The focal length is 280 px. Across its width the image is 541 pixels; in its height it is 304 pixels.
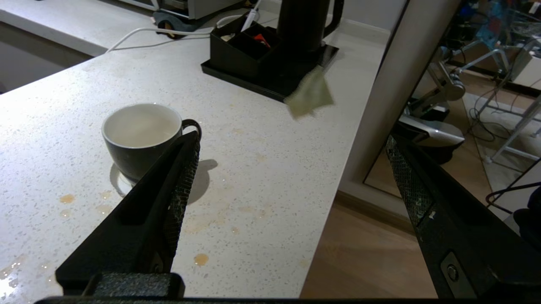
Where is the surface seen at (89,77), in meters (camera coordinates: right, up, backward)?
(-0.385, 0.160, -0.563)

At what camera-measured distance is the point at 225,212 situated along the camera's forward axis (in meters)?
0.370

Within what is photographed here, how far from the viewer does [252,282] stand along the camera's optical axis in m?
0.309

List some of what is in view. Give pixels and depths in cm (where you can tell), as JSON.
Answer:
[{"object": "glossy glazed cup", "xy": [139, 141]}, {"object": "matt black kettle", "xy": [302, 21], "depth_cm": 67.6}]

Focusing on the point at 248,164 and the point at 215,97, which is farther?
the point at 215,97

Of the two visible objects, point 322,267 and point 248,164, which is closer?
point 248,164

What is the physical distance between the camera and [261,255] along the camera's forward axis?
1.093ft

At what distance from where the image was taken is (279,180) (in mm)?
426

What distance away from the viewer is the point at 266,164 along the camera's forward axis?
1.461ft

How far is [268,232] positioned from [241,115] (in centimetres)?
25.5

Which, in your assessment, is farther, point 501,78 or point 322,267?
point 501,78

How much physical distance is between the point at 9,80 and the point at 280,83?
3.428ft

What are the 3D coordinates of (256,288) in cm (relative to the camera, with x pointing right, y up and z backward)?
(-1.8, -15.2, -30.5)

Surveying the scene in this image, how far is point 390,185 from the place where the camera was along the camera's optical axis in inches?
56.41

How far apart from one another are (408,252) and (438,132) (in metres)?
0.866

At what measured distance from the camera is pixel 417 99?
1876 mm

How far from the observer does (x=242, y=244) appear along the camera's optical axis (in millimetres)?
341

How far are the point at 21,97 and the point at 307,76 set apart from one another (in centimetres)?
57.6
